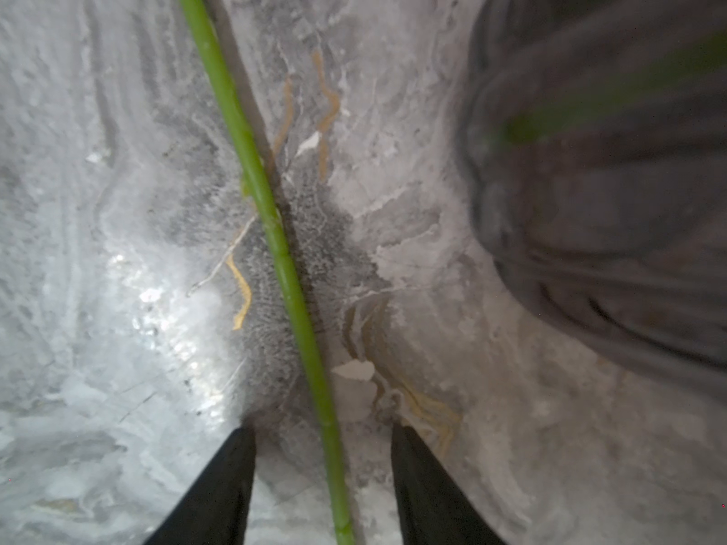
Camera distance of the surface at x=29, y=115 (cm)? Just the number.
6.4
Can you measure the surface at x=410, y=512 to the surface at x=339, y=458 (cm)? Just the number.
2.6
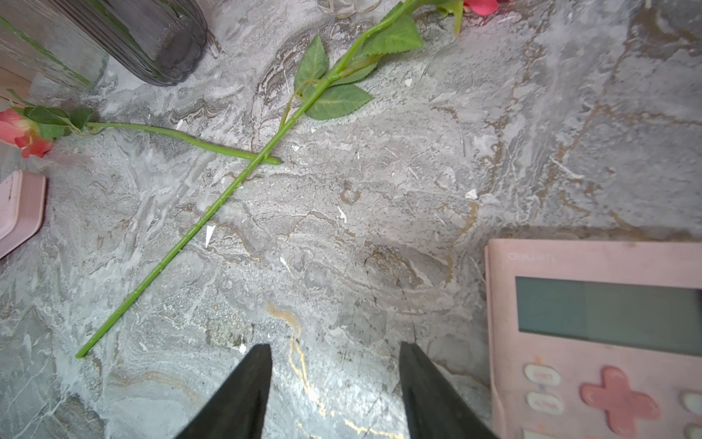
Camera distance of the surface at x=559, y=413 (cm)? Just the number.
10.2
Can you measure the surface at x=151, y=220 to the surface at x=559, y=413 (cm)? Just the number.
33.4
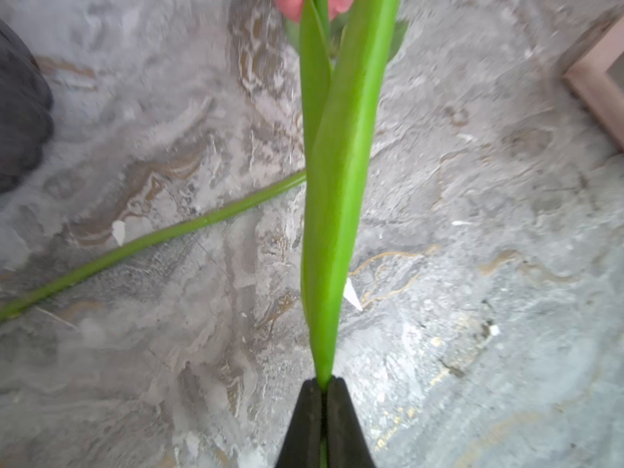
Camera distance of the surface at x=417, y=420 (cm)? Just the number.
14.7
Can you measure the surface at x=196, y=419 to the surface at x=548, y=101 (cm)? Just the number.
29.2
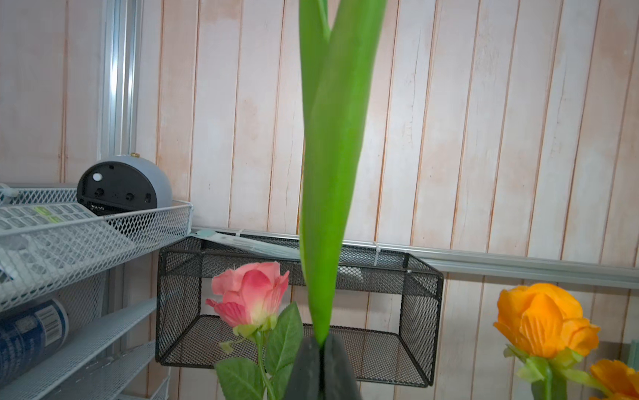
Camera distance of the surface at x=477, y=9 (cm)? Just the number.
42.8
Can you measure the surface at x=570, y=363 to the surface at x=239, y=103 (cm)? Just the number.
48.2
